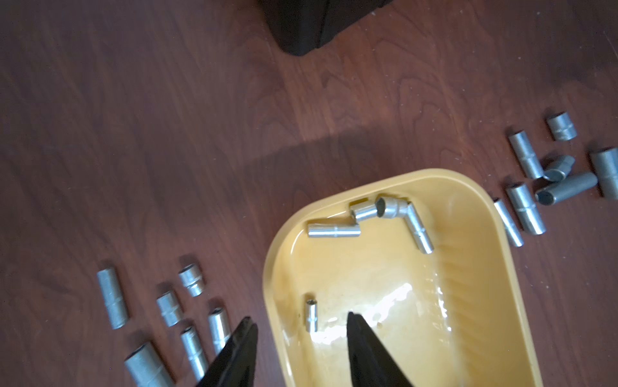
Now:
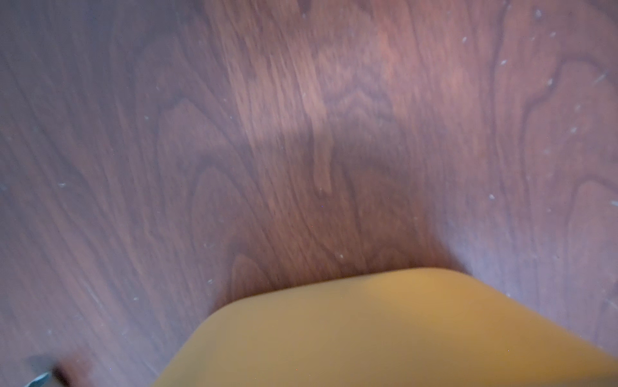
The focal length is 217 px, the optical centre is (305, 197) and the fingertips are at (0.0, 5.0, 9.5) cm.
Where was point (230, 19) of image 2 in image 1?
[295, 90]
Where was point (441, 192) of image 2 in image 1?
[386, 156]
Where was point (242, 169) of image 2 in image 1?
[300, 151]
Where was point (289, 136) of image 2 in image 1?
[320, 135]
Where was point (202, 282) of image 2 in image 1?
[279, 204]
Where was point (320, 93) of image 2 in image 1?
[332, 117]
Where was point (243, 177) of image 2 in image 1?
[301, 154]
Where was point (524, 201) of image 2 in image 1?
[420, 159]
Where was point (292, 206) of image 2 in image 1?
[322, 166]
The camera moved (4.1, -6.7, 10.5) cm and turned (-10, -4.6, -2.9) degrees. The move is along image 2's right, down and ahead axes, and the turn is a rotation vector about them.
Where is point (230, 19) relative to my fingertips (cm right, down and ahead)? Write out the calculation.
Same point in image 1: (295, 90)
Lens distortion: small
Without the rotation = (295, 90) rotated by (10, 4.6, 2.9) degrees = (319, 38)
Parallax in x = 319 - 230 = 89 px
Pixels from centre = 319 - 305 = 14 px
Depth = (focal length * move right - pixels from centre * move ahead) / parallax = (217 * 4.1 - 14 * 10.5) / 89 = (889.7 - 147) / 89 = 742.7 / 89 = 8.3 cm
Right of the camera: about -2.9 cm
Down from the camera: about -6.4 cm
From the fingertips = (right, down, depth) - fingertips = (-2.9, -6.4, 8.3) - (0.0, 5.0, 9.5) = (-2.9, -11.4, -1.2) cm
Is that point where the fingertips would close? no
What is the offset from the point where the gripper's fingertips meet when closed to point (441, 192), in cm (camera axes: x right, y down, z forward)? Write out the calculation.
Same point in image 1: (386, 156)
Lens distortion: small, but non-square pixels can throw off triangulation
Depth: about 9.2 cm
Right of the camera = (x - centre x) * depth / focal length = (441 - 305) * 9.2 / 217 = 5.8 cm
Down from the camera = (y - centre y) * depth / focal length = (192 - 197) * 9.2 / 217 = -0.2 cm
From the fingertips = (right, down, depth) - fingertips = (5.8, -0.2, 9.2) - (0.0, 5.0, 9.5) = (5.8, -5.2, -0.3) cm
Is that point where the fingertips would close? no
